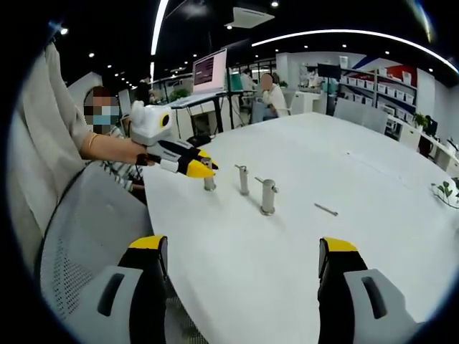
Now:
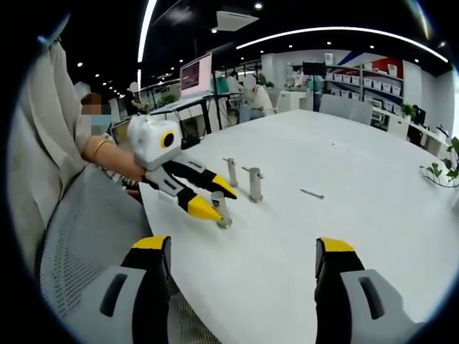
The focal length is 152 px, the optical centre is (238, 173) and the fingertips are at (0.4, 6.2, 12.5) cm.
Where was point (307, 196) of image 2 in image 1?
[320, 211]
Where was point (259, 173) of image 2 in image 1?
[273, 186]
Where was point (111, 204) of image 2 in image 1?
[112, 206]
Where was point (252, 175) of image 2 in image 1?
[266, 188]
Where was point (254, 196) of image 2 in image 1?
[265, 208]
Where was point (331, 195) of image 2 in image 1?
[344, 211]
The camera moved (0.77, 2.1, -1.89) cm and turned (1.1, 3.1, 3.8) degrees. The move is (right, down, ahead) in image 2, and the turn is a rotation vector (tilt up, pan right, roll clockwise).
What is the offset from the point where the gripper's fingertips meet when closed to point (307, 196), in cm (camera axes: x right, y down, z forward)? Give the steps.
Same point in image 1: (320, 211)
Lens distortion: too large to triangulate
Depth by eye ≈ 27.6 cm
Right of the camera ≈ 13.7 cm
Down from the camera ≈ 4.5 cm
From the fingertips = (right, down, depth) - fingertips = (13.7, 4.5, 27.6) - (0.4, 6.2, 12.5) = (13.3, -1.7, 15.1) cm
Would the fingertips close on that exact spot? no
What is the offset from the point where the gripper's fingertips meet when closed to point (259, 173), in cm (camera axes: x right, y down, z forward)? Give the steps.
Same point in image 1: (273, 186)
Lens distortion: small
Without the rotation = (273, 186) rotated by (-1.1, -3.1, -3.8) degrees = (265, 187)
Shift in y = 187 - 173 = 14 px
Pixels from centre = 187 - 173 = 14 px
Depth = (focal length · move down - pixels from centre · move ahead) / shift = (152 · 2.1 - 14 · (-1.89)) / 14 = (319.2 - (-26.46)) / 14 = 345.66 / 14 = 24.7 cm
Right of the camera = (x - centre x) · depth / focal length = (259 - 238) · 24.7 / 152 = 3.4 cm
Down from the camera = (y - centre y) · depth / focal length = (173 - 173) · 24.7 / 152 = 0.0 cm
From the fingertips = (right, down, depth) - fingertips = (3.4, 0.0, 24.7) - (0.4, 6.2, 12.5) = (3.0, -6.2, 12.2) cm
Would the fingertips close on that exact spot? no
